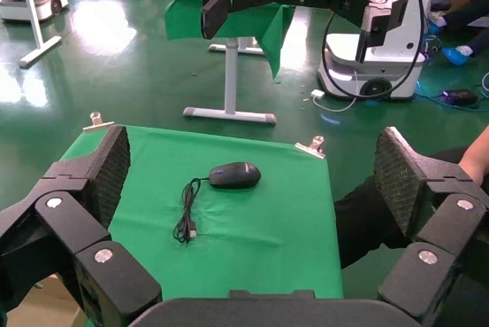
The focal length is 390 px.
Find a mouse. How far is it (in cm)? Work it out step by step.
Pixel: (237, 175)
Endpoints: (209, 175), (260, 175)
Size in the image = 260 - 209 = 51 px
True size ≈ 10.6 cm
Distance from the camera = focal length * true size / size in the image = 390 * 10.6 / 51 = 81.1 cm
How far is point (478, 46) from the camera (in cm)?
298.5
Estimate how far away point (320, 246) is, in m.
0.69
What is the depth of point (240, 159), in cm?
87.5
